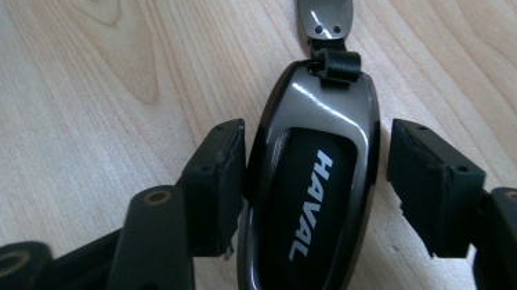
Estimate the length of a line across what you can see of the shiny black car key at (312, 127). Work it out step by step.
True size ≈ 3.2 cm
Edge pixels: (261, 119), (377, 138)
Apparent size = √((377 - 261)² + (138 - 119)²) = 118 px
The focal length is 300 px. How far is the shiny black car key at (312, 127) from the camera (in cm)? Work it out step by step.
Depth = focal length × true size / apparent size = 300 × 3.2 / 118 = 8.1 cm
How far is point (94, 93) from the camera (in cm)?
11.7
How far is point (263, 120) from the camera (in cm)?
8.4
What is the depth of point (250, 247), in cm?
8.1
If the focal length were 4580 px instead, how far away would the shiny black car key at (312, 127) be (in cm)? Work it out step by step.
Depth = focal length × true size / apparent size = 4580 × 3.2 / 118 = 124.2 cm
